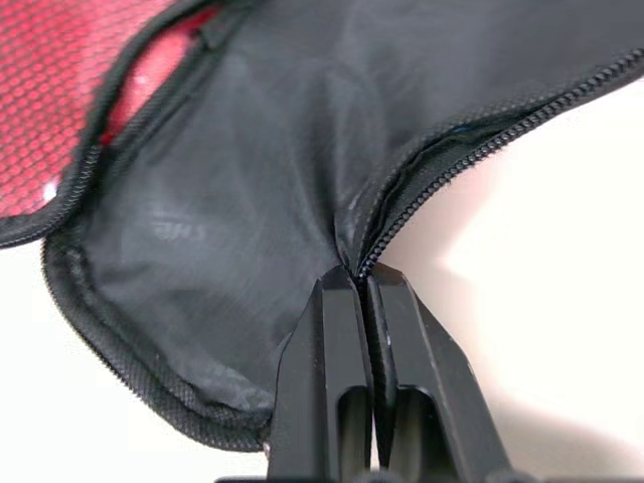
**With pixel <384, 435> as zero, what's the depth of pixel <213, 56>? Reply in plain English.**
Around 5.9 centimetres, I think.

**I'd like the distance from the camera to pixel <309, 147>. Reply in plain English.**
That's 11.1 centimetres.

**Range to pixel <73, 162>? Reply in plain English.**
It's roughly 12.3 centimetres from the lens.

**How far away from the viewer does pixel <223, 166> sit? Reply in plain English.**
It's roughly 11.8 centimetres from the lens.

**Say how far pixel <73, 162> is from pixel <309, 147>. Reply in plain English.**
Approximately 7.5 centimetres.

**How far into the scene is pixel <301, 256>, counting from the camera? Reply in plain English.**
10.5 centimetres or so.

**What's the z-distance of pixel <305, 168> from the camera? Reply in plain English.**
Somewhere near 11.0 centimetres.

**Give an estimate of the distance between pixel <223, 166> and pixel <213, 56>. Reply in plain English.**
About 3.8 centimetres apart.

